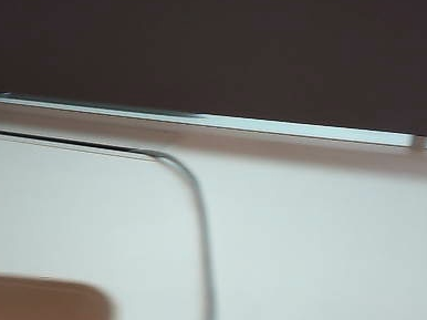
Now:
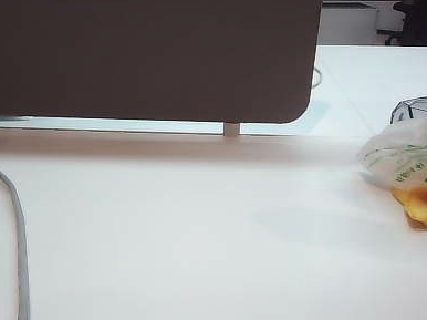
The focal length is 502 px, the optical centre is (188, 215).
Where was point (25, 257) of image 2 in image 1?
[210, 251]
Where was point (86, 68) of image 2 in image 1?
[273, 70]
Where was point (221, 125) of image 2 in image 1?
[409, 138]
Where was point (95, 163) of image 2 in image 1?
[272, 165]
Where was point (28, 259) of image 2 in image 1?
[213, 253]
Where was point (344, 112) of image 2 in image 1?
out of view
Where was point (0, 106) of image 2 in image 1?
[184, 103]
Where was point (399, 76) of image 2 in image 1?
out of view
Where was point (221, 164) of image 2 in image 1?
[408, 179]
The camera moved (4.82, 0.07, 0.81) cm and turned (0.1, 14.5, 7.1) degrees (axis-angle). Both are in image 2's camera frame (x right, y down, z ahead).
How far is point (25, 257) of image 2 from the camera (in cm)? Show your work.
In image 1: (210, 251)
Lens distortion: small
Without the rotation = (210, 251) rotated by (-0.1, -14.5, -7.1) degrees = (86, 258)
Shift in x = 86 - 25 = 61 px
Pixels from centre = 86 - 188 = -102 px
Depth = (focal length * move right - pixels from centre * move ahead) / shift = (502 * 4.82 - (-102) * 0.81) / 61 = (2419.64 - (-82.62)) / 61 = 2502.26 / 61 = 41.0 cm
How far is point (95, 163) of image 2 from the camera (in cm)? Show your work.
In image 1: (272, 165)
Lens distortion: small
Without the rotation = (272, 165) rotated by (-0.1, -14.5, -7.1) degrees = (138, 164)
Shift in x = 138 - 95 = 43 px
Pixels from centre = 138 - 188 = -50 px
Depth = (focal length * move right - pixels from centre * move ahead) / shift = (502 * 4.82 - (-50) * 0.81) / 43 = (2419.64 - (-40.5)) / 43 = 2460.14 / 43 = 57.2 cm
